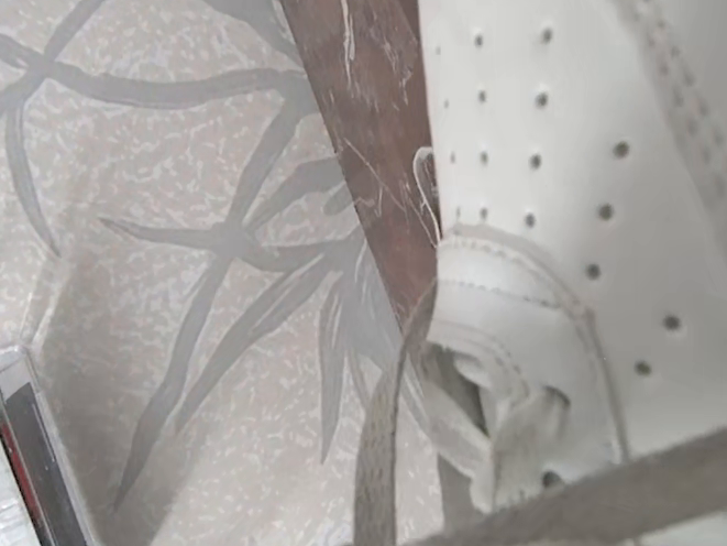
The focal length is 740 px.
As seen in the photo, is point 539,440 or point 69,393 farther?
point 69,393

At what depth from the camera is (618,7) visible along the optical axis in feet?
0.276

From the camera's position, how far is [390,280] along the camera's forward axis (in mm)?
631

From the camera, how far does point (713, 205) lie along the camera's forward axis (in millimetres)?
80

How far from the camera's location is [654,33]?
3.23 inches

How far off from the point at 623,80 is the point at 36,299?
0.702 meters

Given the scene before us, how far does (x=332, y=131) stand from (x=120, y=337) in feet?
0.907

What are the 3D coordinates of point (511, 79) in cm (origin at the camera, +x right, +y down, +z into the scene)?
(2.0, -2.4, 9.8)

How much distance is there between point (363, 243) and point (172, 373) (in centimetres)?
21.8

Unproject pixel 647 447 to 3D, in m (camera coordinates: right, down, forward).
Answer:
(0.035, 0.020, 0.091)

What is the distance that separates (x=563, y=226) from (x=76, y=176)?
68.0cm

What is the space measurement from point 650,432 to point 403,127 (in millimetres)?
323

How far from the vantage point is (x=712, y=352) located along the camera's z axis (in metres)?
0.083

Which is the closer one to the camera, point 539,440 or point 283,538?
point 539,440

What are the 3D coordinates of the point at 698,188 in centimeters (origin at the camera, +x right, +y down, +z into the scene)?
(3.7, -0.9, 8.1)

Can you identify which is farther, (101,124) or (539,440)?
(101,124)

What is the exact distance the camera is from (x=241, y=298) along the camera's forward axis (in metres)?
0.729

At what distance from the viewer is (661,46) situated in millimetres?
82

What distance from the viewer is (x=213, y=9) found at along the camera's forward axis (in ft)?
2.331

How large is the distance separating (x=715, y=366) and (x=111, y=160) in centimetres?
68.9

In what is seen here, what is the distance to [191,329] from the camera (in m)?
0.724
